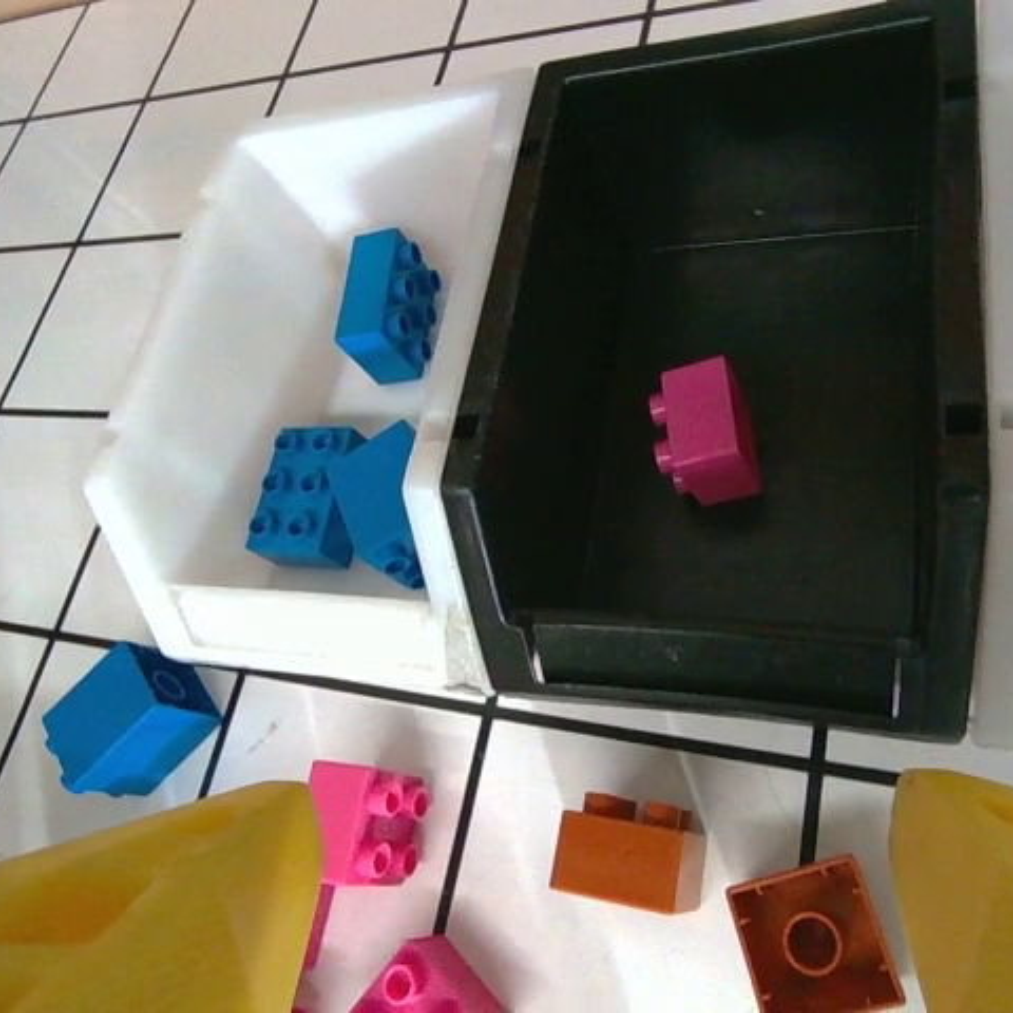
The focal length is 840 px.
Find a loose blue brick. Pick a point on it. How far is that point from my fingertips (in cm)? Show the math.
Where the fingertips would meet: at (600, 823), depth ≈ 9.3 cm
Loose blue brick: at (129, 718), depth ≈ 26.7 cm
Ahead = object depth − fingertip depth = 26.7 − 9.3 = 17.4 cm
Right of the fingertips ≈ -14.8 cm
Down from the fingertips ≈ 3.1 cm
Straight-line distance = √(ahead² + right² + down²) = √(17.4² + (-14.8)² + 3.1²) = 23.1 cm
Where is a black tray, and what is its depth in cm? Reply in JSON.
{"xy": [794, 275], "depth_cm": 27.9}
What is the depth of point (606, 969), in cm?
22.2
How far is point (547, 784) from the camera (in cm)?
24.7
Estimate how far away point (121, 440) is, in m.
0.250
